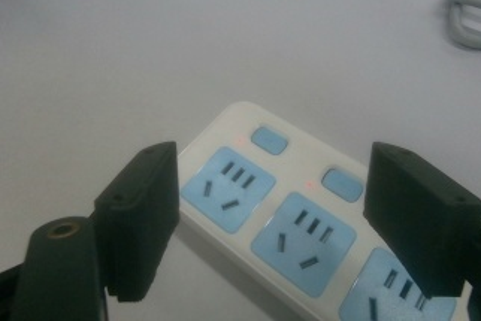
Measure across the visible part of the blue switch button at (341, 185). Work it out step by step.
Actual size ≈ 1.2 cm
Edges: (336, 195), (349, 174)
Size in pixels = √((349 - 336)² + (195 - 174)²) = 25 px
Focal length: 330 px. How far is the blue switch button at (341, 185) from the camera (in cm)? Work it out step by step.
Depth = focal length · actual size / size in pixels = 330 · 1.2 / 25 = 15.8 cm
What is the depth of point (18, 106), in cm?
22.6
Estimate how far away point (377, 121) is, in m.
0.205
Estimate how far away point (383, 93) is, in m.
0.217
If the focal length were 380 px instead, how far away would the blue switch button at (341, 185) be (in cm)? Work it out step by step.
Depth = focal length · actual size / size in pixels = 380 · 1.2 / 25 = 18.2 cm
